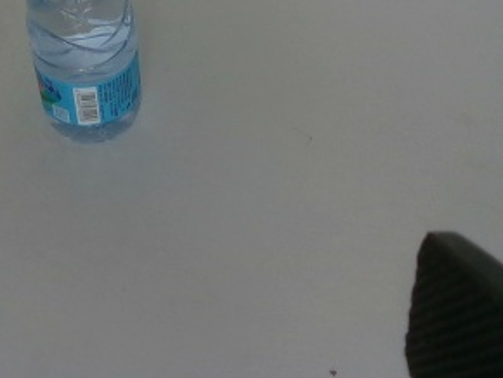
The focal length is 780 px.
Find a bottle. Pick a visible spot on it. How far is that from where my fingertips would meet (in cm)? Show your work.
Where the fingertips would meet: at (206, 281), depth ≈ 11.9 cm
Bottle: at (80, 6), depth ≈ 43.4 cm
Ahead = object depth - fingertip depth = 43.4 - 11.9 = 31.5 cm
Right of the fingertips ≈ -5.2 cm
Down from the fingertips ≈ -6.8 cm
Total distance = √(ahead² + right² + down²) = √(31.5² + (-5.2)² + (-6.8)²) = 32.6 cm
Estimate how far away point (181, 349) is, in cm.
42.0
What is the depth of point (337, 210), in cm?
48.0
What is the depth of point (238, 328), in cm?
42.7
